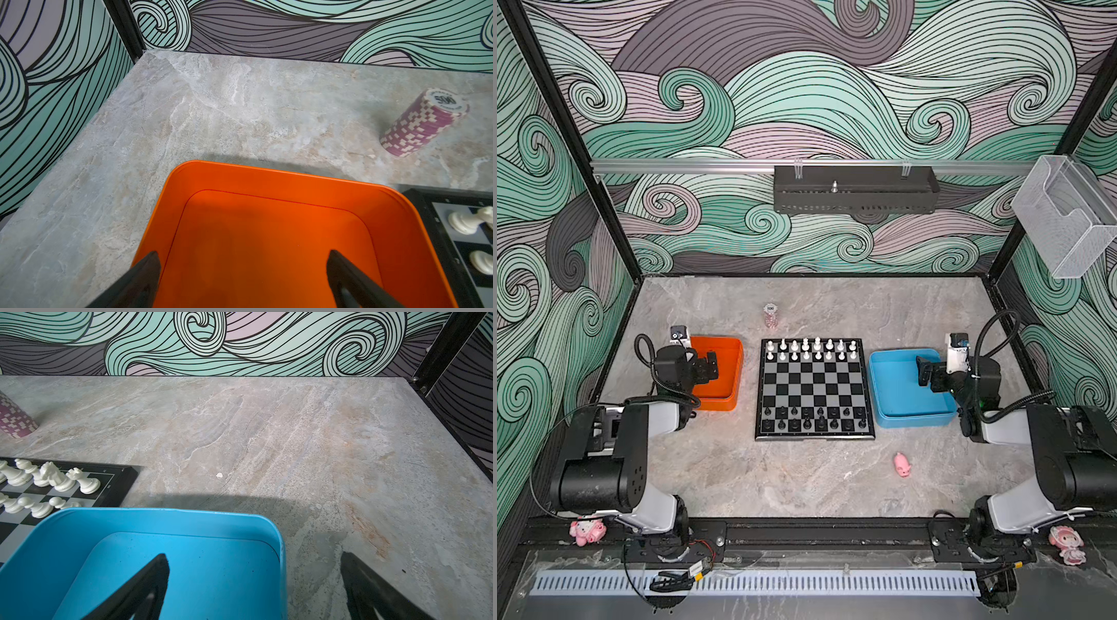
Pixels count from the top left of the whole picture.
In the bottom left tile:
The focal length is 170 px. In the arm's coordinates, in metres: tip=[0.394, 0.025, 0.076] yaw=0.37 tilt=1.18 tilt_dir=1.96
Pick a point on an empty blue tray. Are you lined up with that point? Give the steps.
Empty blue tray: pixel (160, 517)
Where the gripper would land, going straight down: (254, 583)
Gap right in the picture ~ -0.074 m
Gap up in the picture ~ 0.037 m
Picture right, in the arm's axes = (cos(yaw), sin(yaw)) = (cos(0.37), sin(0.37)) = (0.932, 0.362)
Picture up, in the arm's axes = (-sin(yaw), cos(yaw)) = (-0.362, 0.932)
Move = gap right * picture right + gap up * picture up = -0.074 * (0.932, 0.362) + 0.037 * (-0.362, 0.932) = (-0.082, 0.008) m
Target = tip + move = (0.394, 0.025) + (-0.082, 0.008) = (0.312, 0.033) m
Distance to move = sqrt((-0.082)**2 + 0.008**2) = 0.082 m
Lined up (within 0.02 m)? 0.082 >= 0.02, so no
